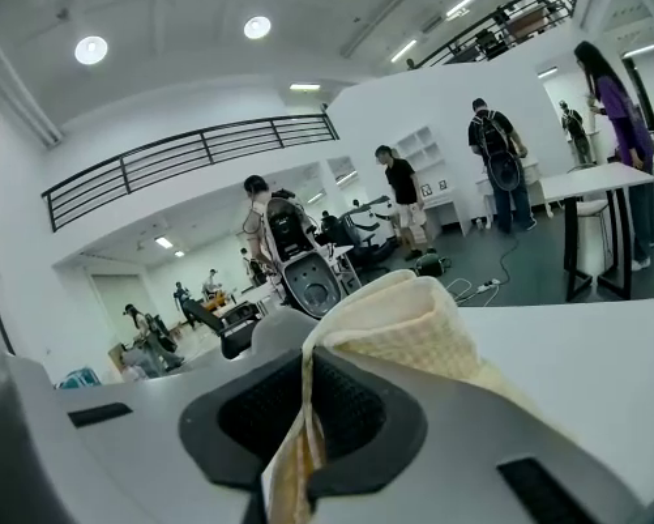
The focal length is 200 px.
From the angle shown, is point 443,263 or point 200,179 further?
point 200,179

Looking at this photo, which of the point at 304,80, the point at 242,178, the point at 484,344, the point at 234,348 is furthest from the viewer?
the point at 304,80

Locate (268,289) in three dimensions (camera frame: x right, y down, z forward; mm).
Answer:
(-547, 261, 1794)

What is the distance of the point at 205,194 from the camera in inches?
110.72

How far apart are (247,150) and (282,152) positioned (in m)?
0.72

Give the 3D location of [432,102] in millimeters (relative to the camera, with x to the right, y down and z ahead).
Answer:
(1853, -2643, 2572)

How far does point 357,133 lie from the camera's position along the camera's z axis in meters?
4.01

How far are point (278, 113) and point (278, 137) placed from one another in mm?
863

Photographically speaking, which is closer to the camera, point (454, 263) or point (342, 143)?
point (454, 263)

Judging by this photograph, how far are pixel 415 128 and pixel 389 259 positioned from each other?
2.45 m

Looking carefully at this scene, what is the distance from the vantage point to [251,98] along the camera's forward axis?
3.47 m

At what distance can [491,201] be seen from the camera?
8.591 ft

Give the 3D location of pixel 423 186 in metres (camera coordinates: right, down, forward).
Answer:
(1.929, -1.467, 3.573)

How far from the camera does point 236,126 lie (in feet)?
10.61

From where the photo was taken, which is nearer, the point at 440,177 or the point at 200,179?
the point at 200,179

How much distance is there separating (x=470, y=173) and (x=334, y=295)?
3.16m

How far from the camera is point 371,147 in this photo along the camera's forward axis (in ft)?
12.81

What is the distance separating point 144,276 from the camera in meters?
4.28

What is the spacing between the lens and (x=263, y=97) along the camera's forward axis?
143.56 inches

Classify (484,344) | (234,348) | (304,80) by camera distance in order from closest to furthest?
(484,344), (234,348), (304,80)

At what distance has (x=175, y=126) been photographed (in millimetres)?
2593

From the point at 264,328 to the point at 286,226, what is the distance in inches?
29.23

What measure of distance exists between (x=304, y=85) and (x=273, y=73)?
2.00 metres
